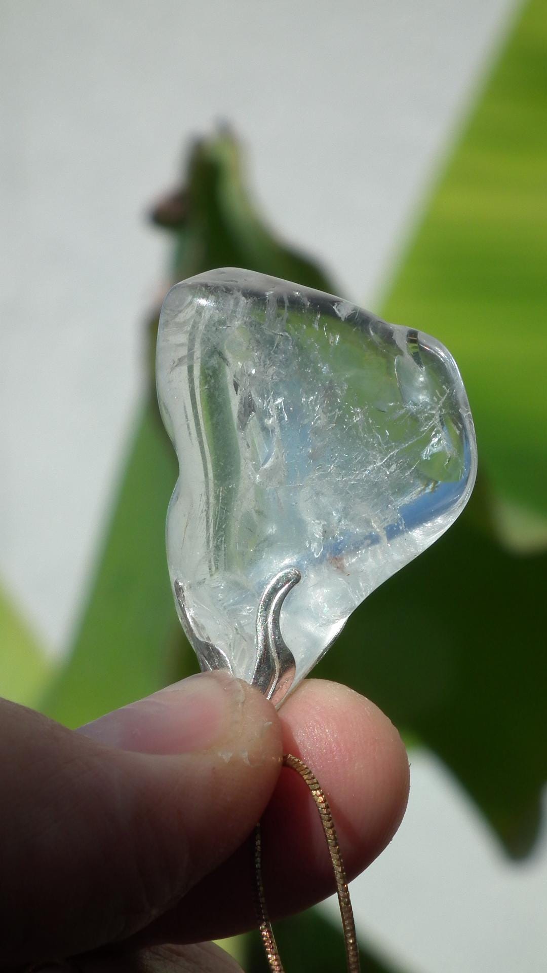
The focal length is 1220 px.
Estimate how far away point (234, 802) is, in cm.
9.1
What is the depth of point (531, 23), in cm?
14.9
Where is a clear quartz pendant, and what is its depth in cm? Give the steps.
Pixel: (300, 464)
Opposite edges: (276, 701), (314, 292)
Size in pixels = √((314 - 276)² + (701 - 292)²) = 411 px
Real size ≈ 3.4 cm
Depth = focal length × real size / size in pixels = 1220 × 3.4 / 411 = 10.1 cm
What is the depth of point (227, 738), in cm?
9.3
